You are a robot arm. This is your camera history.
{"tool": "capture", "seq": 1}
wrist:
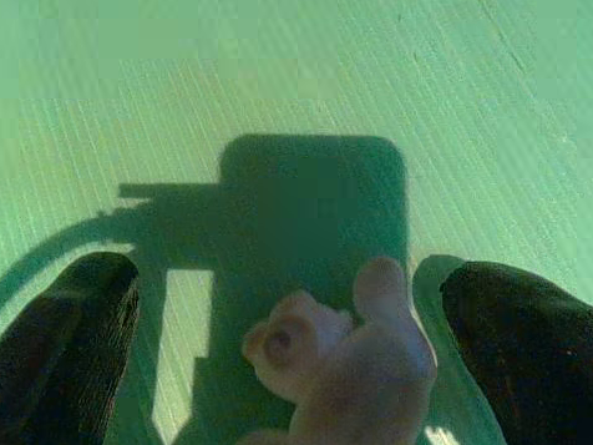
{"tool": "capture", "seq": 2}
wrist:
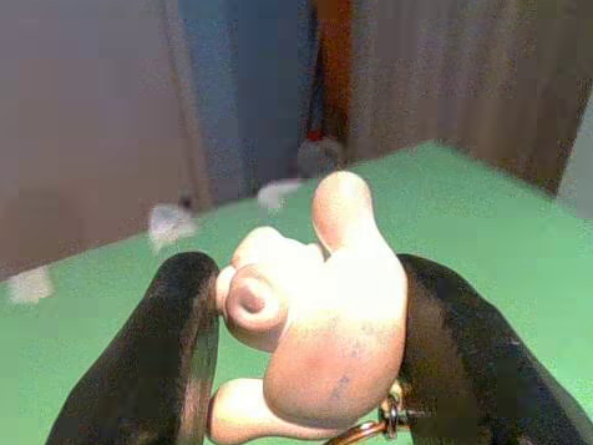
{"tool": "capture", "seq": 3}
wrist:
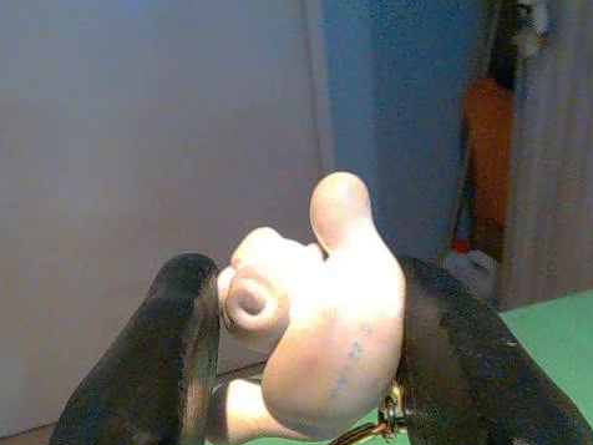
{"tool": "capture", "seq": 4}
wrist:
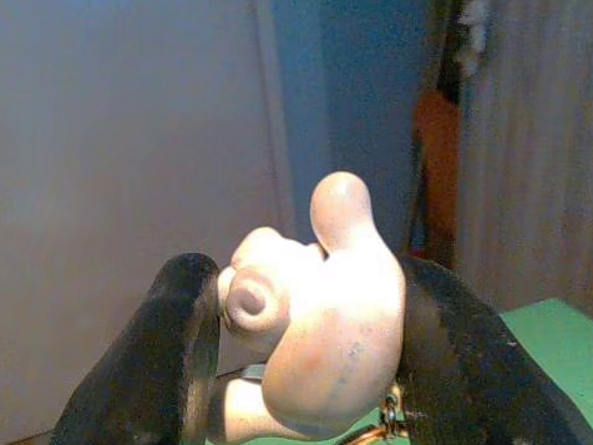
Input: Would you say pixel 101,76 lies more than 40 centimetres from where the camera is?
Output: yes
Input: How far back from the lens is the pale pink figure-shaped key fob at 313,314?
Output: The pale pink figure-shaped key fob at 313,314 sits about 8 centimetres away.
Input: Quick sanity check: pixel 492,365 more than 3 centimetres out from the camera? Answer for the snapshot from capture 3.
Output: yes
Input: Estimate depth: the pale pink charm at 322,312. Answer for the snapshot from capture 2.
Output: That's 8 centimetres.
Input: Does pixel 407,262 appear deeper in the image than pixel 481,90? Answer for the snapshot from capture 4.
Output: no
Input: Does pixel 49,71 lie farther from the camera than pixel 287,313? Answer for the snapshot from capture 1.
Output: yes
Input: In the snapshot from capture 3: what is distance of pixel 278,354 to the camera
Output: About 8 centimetres.
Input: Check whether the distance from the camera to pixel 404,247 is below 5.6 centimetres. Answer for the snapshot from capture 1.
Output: no
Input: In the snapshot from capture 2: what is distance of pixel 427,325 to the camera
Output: I'd say 8 centimetres.
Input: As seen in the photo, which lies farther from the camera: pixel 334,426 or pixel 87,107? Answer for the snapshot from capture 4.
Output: Pixel 87,107 is deeper.
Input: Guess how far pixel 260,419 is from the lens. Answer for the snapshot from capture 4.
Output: Roughly 9 centimetres.
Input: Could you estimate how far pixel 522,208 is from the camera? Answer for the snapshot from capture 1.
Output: Estimated at 12 centimetres.
